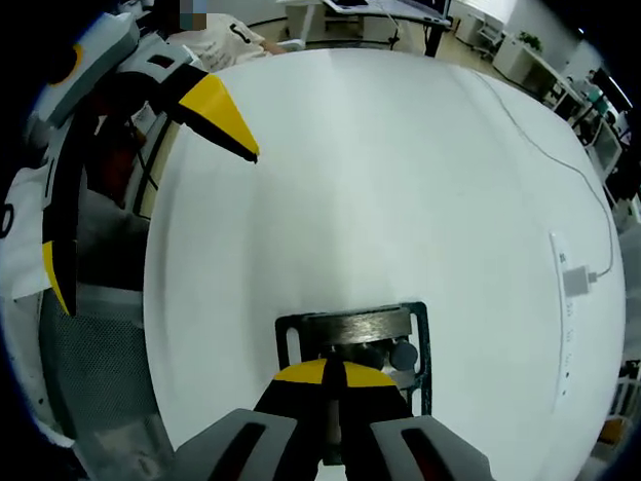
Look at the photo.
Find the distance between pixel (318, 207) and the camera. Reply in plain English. Depth: 21.9 centimeters.
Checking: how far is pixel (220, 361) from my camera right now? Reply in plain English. It's roughly 17.7 centimeters from the lens.
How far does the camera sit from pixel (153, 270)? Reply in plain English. Depth: 21.2 centimeters.
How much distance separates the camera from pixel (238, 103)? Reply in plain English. About 28.7 centimeters.
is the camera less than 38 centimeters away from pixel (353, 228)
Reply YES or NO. YES.
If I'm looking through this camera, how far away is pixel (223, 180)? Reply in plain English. Roughly 23.9 centimeters.
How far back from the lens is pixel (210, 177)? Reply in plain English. I'd say 24.3 centimeters.
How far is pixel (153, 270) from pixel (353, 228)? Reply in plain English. That's roughly 24.4 centimeters.
